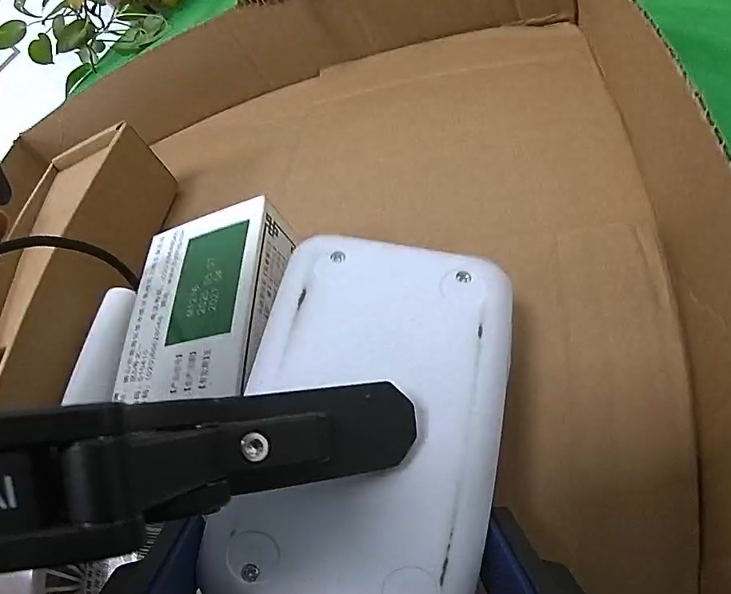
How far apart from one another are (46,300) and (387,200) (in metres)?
0.162

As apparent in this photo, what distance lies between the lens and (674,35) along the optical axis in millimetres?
231

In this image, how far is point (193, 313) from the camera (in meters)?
0.165

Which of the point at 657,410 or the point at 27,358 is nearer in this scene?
the point at 657,410

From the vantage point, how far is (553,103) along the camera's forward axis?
21.0 centimetres

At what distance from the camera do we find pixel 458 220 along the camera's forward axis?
0.631ft

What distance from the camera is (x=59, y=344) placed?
19.9 cm

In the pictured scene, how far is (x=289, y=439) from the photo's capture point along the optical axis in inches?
3.26

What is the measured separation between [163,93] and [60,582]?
31.8 centimetres

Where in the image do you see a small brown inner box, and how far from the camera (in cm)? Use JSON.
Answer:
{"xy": [83, 229], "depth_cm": 21.9}

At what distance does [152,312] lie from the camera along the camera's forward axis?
0.175 metres

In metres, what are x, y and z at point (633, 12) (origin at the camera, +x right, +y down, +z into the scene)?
(0.093, -0.104, 0.132)

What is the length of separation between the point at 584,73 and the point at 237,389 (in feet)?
0.725

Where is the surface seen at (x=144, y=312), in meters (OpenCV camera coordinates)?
(-0.085, 0.004, 0.177)

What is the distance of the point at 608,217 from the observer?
0.167m

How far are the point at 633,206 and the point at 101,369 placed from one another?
0.224 m

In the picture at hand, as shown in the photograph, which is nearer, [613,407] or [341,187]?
[613,407]

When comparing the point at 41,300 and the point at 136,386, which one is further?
the point at 41,300
